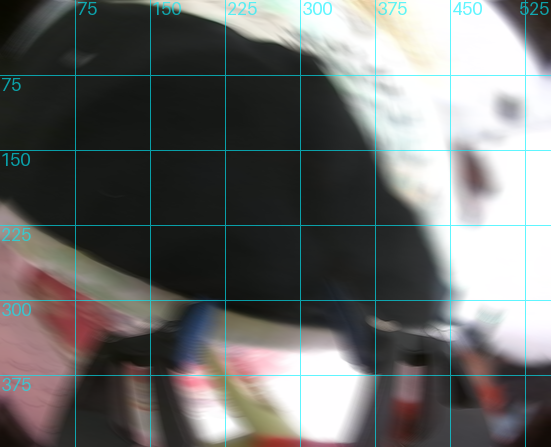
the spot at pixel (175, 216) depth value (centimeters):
10.7
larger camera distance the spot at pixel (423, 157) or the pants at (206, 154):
spot at pixel (423, 157)
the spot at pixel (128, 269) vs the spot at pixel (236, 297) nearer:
spot at pixel (128, 269)
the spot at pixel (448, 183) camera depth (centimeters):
58.9
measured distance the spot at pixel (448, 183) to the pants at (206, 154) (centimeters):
86.5
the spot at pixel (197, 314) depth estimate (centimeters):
8.3
